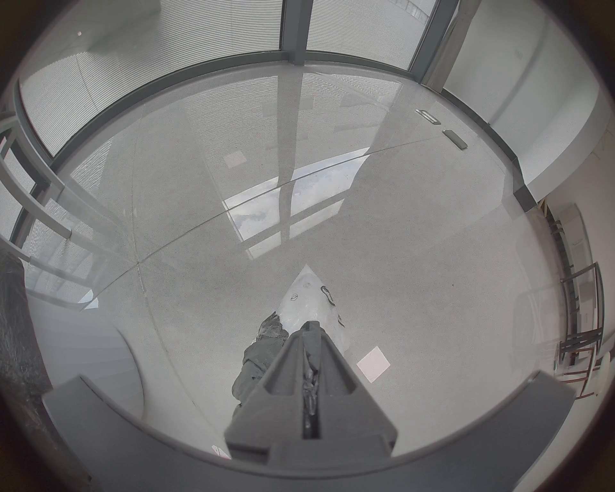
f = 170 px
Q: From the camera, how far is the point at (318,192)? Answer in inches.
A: Roughly 10.3 in.
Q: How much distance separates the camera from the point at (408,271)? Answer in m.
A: The depth is 0.226 m.
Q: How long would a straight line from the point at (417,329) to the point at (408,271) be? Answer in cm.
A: The distance is about 8.6 cm.
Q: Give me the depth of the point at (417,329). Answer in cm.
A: It's about 19.4 cm away.
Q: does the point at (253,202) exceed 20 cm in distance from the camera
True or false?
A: True
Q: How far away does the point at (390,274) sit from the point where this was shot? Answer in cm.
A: Its depth is about 22.1 cm.
